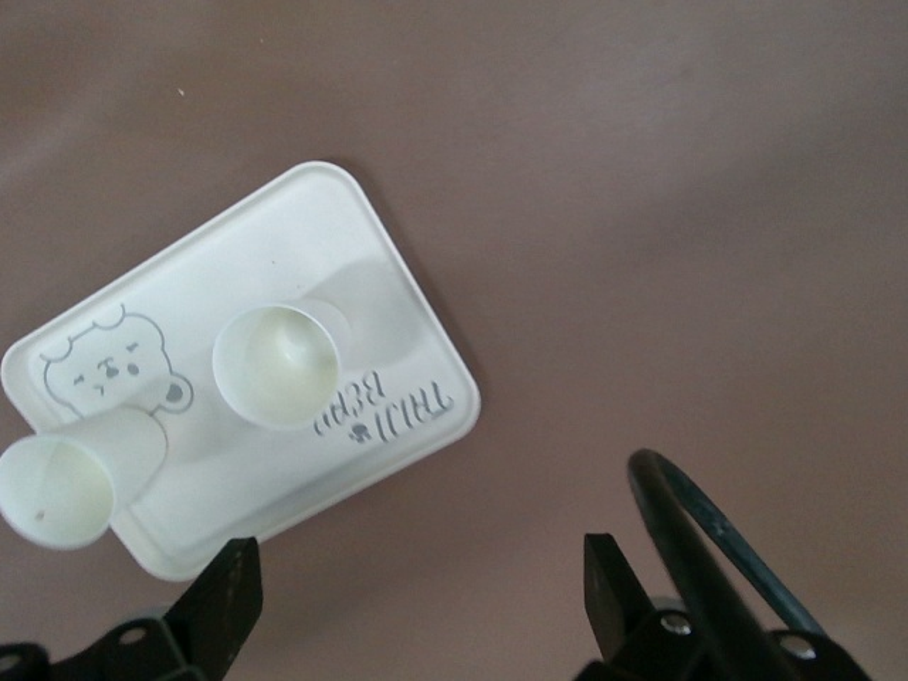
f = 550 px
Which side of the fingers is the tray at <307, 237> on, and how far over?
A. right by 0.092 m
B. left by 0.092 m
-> B
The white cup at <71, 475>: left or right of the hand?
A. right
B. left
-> B
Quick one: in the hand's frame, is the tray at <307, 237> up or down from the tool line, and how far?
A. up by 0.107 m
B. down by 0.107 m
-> A
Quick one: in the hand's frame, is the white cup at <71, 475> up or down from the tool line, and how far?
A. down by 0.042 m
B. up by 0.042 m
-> A
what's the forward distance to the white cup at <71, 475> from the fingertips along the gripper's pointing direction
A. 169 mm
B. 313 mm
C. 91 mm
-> A
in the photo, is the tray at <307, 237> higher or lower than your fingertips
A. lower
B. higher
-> B
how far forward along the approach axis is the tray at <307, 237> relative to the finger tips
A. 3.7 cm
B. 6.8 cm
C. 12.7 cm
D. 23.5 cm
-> D
